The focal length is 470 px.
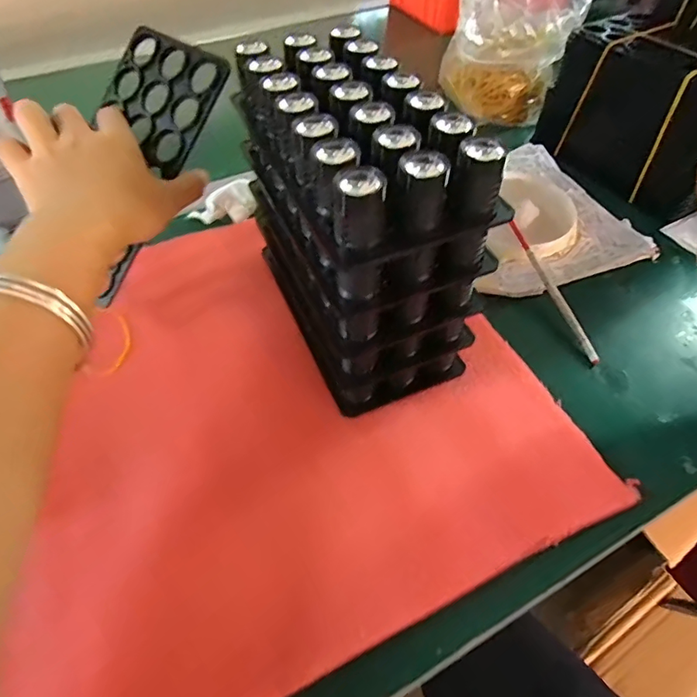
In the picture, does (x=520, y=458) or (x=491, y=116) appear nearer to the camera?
(x=520, y=458)

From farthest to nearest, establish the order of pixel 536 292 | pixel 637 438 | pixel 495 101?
pixel 495 101 > pixel 536 292 > pixel 637 438

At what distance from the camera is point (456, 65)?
0.555 meters

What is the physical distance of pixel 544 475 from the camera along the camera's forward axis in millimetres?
294

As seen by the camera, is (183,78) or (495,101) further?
(495,101)

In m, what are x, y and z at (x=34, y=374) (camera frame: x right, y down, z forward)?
(-0.147, 0.012, 0.218)

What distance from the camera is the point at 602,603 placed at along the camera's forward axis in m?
0.681

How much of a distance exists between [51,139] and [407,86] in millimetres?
223

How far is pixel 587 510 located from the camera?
0.918ft

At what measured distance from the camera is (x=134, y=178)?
0.282m

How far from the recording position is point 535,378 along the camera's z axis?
337 millimetres

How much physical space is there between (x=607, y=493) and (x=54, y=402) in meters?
0.313

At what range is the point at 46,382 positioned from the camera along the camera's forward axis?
0.223m

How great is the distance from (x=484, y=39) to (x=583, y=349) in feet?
1.189

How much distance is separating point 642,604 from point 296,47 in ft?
2.530

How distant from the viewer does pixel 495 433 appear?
1.035ft

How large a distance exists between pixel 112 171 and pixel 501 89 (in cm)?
46.4

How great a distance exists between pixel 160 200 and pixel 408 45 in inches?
30.21

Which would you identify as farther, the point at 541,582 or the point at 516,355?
the point at 516,355

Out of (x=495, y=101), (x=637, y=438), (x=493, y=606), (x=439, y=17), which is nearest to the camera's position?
(x=493, y=606)

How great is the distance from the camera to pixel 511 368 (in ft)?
1.132

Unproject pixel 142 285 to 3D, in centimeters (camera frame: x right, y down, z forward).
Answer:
(-17.9, -5.5, 40.6)

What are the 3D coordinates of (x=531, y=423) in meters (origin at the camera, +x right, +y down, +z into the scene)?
(0.125, 0.051, 0.318)
